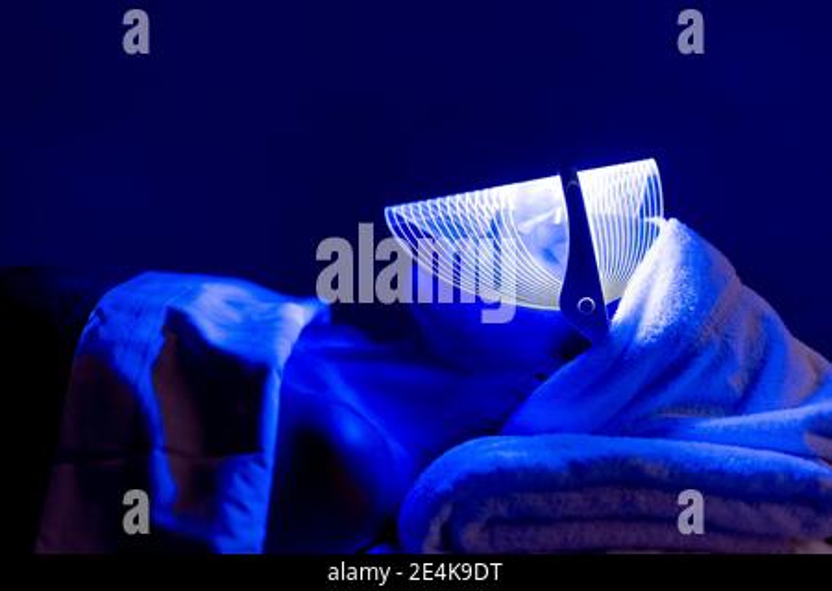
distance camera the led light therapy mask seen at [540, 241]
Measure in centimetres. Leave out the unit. 127.3
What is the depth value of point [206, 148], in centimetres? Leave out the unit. 145.6
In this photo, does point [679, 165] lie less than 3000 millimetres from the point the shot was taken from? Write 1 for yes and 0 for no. 1
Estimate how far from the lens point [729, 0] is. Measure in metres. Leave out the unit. 1.451
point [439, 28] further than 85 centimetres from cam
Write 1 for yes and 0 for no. 1
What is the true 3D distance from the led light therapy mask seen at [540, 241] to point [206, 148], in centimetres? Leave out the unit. 36.4
